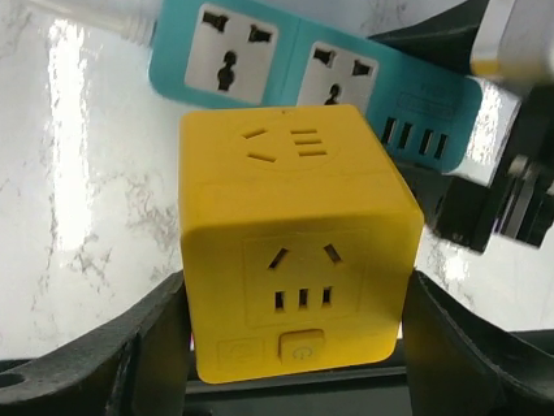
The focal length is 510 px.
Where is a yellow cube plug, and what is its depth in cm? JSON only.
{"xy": [302, 219], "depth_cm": 11.5}
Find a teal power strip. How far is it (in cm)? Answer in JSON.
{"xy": [229, 51], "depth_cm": 21.3}
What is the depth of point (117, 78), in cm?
24.1
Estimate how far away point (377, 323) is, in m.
0.14
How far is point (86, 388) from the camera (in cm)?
7.4
